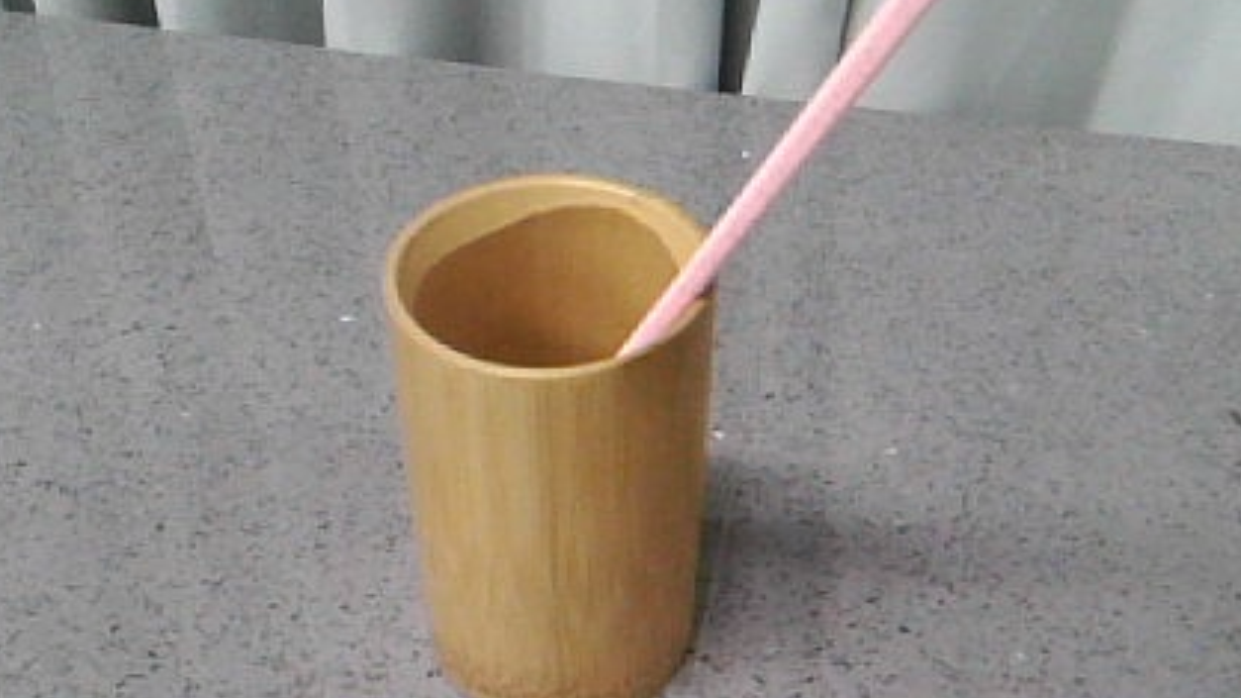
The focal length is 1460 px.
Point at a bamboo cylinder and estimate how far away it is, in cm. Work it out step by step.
Position in the image: (553, 455)
Edge pixels: (405, 449), (705, 449)
Apparent size = 705 - 405 = 300 px
True size ≈ 7.4 cm
Depth = focal length * true size / apparent size = 1460 * 7.4 / 300 = 36.0 cm
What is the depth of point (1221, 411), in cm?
51.5
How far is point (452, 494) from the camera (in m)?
0.354
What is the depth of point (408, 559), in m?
0.457
